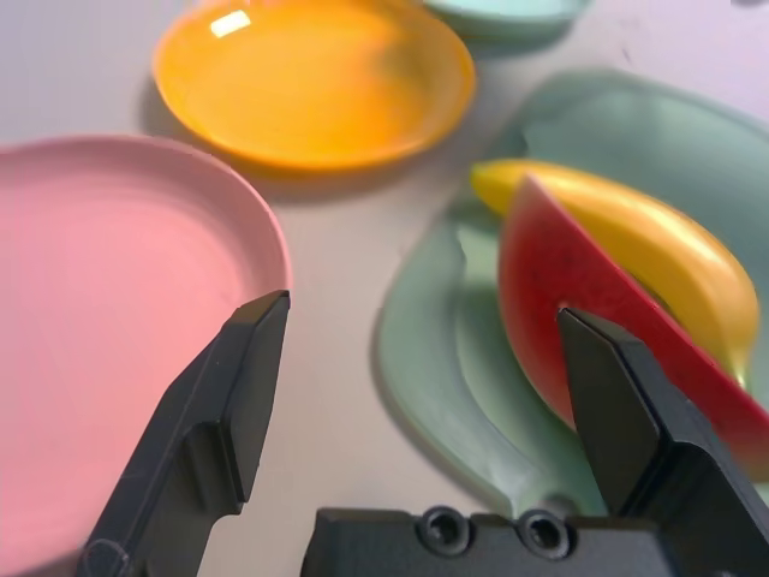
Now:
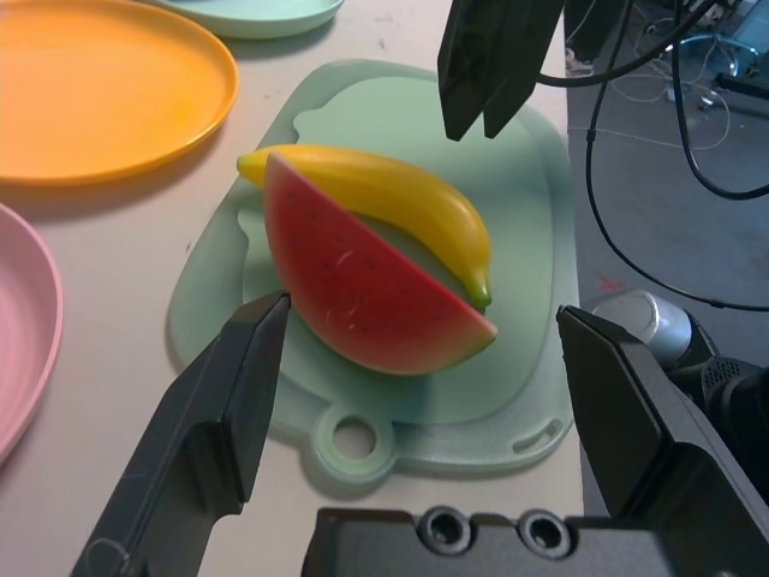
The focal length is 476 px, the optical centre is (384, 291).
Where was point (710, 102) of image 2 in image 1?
out of view
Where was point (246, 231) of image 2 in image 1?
[466, 251]
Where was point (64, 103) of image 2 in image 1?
[305, 89]
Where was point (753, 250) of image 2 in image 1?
out of view
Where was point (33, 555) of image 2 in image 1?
[230, 541]
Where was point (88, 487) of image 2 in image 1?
[283, 488]
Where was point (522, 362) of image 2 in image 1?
out of view
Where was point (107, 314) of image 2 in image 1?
[319, 310]
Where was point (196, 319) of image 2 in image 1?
[403, 335]
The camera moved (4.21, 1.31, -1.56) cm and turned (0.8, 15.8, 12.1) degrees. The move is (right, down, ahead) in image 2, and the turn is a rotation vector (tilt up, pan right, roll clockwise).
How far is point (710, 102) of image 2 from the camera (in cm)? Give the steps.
Same point in image 1: out of view, so can't triangulate
Estimated depth ≈ 224.7 cm
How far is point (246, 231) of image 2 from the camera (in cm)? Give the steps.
Same point in image 1: (466, 251)
Lens distortion: small
Corrected for the turn = (466, 251) rotated by (-0.8, -15.8, -12.1) degrees = (325, 256)
Disparity in x = 325 - 246 = 79 px
Pixels from centre = 325 - 384 = -59 px
Depth = (focal length * move right - pixels from centre * move ahead) / disparity = (476 * 4.21 - (-59) * (-1.56)) / 79 = (2003.96 - 92.04) / 79 = 1911.92 / 79 = 24.2 cm
